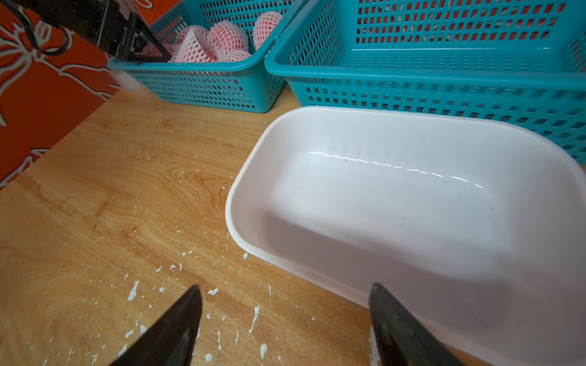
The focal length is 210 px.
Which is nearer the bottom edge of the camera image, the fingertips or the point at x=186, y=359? The point at x=186, y=359
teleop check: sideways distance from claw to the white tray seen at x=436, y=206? Right: 148 millimeters
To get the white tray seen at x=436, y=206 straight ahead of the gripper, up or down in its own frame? Down
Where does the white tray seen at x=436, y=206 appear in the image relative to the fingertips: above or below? Above
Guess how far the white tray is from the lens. 204 millimeters
